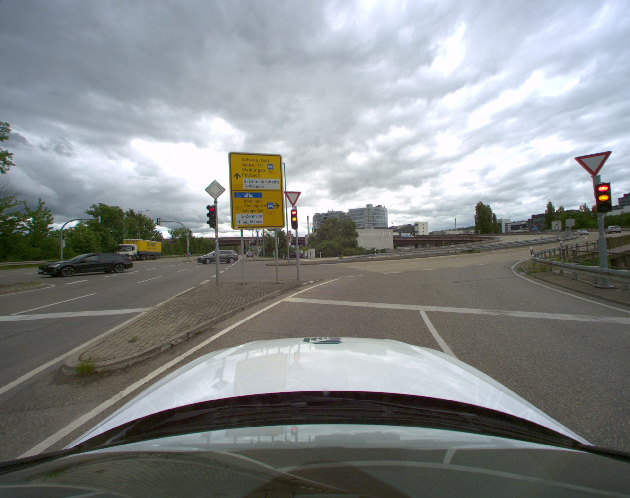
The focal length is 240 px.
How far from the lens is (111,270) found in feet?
55.4

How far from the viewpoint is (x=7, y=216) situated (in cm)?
2582

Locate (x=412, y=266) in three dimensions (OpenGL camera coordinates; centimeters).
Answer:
(706, -142, -1797)

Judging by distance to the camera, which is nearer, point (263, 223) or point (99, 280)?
point (263, 223)

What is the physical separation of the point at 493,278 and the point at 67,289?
61.2ft

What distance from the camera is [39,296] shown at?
8442 millimetres

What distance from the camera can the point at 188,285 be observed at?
36.4 ft

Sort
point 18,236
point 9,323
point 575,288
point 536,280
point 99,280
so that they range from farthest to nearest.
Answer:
point 18,236, point 99,280, point 536,280, point 575,288, point 9,323

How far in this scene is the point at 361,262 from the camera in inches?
925

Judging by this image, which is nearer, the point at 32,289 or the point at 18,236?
the point at 32,289

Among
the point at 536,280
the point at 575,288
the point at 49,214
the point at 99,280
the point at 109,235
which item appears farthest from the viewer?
the point at 109,235

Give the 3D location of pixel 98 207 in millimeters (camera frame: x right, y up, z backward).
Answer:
(-38101, 6788, -40648)

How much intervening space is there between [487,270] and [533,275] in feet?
10.6

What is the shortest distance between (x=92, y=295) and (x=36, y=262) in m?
30.7

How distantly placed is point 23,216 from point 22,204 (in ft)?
9.74

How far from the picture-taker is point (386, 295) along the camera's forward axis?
7354 millimetres

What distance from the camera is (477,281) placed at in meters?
9.93

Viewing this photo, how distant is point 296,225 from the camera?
36.2ft

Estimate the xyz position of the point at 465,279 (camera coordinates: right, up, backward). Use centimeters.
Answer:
(661, -141, -1065)

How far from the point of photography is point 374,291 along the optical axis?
8.09m

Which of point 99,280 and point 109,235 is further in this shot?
point 109,235

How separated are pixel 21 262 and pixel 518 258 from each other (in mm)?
50988

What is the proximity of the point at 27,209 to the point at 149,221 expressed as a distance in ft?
90.4
